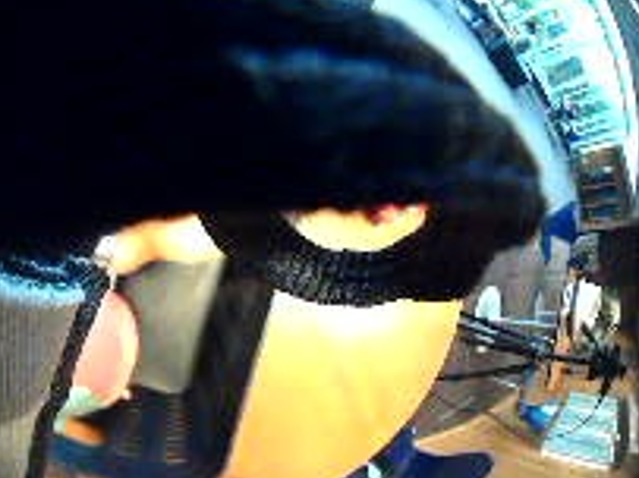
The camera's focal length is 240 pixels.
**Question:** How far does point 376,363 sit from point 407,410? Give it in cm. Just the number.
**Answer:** 14.8

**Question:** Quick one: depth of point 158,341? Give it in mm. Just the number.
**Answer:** 211

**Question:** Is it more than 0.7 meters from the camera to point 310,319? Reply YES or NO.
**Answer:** NO.

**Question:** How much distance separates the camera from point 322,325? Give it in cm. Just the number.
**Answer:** 29.9

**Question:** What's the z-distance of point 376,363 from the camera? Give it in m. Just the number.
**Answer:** 0.328

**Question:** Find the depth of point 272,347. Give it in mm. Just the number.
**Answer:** 268

